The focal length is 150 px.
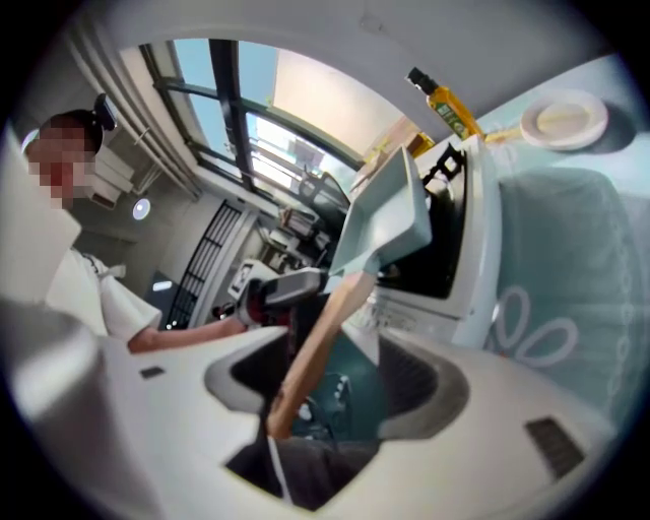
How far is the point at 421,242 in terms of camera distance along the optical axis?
0.404 ft

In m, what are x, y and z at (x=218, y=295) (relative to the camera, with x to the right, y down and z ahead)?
(-3.368, 1.166, 4.092)

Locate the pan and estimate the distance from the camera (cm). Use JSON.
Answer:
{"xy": [382, 219], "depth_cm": 24.6}

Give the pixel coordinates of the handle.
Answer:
(311, 349)

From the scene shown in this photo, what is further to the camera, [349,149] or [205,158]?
[205,158]

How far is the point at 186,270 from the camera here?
378.6 cm

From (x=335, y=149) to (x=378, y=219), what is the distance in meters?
1.771

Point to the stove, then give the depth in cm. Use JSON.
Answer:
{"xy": [462, 273], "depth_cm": 10.9}

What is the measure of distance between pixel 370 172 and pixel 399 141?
43.8 cm

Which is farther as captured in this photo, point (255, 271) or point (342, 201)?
point (342, 201)

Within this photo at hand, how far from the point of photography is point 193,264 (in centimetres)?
389.3

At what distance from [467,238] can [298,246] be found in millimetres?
4210

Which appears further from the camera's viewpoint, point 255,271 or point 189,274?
point 189,274

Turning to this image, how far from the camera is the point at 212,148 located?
2.430 m

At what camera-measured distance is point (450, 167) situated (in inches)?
6.48

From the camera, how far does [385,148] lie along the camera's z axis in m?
1.296

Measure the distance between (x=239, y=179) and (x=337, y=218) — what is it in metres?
3.772

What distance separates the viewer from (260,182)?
10.383 feet

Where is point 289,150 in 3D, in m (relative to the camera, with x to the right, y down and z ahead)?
(-0.535, -1.504, 1.879)

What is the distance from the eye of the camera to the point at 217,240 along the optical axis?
4.172 metres
